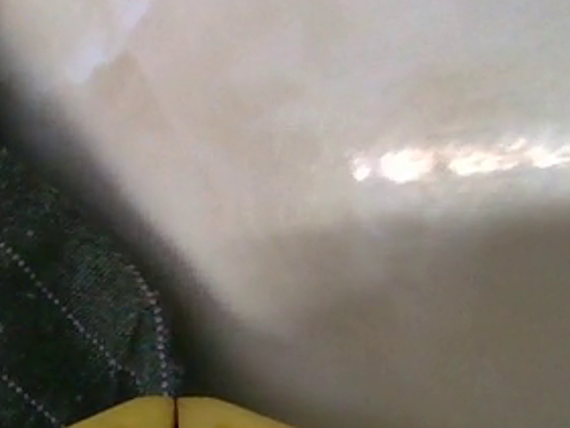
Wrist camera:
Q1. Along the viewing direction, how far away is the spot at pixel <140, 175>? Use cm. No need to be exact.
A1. ~11 centimetres

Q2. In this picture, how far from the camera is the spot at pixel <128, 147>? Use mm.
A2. ~109 millimetres

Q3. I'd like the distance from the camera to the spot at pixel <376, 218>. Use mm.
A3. ~87 millimetres

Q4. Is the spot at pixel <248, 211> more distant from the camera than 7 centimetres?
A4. yep

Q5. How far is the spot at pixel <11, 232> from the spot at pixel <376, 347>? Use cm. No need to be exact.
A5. ~6 centimetres

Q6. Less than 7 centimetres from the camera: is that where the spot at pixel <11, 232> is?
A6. nope

